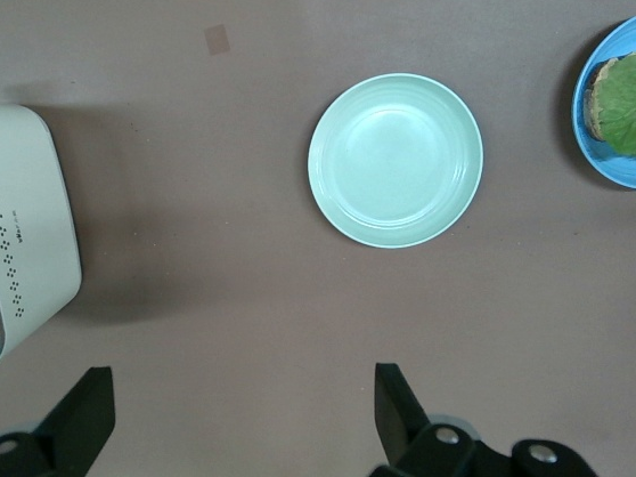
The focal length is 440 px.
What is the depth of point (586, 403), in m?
0.582
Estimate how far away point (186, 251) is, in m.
0.554
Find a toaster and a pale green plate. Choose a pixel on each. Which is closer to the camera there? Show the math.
Toaster: pixel (9, 239), depth ≈ 40.9 cm
Pale green plate: pixel (396, 160), depth ≈ 52.0 cm
Comparison: 40.9 < 52.0
Answer: toaster
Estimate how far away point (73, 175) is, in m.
0.538
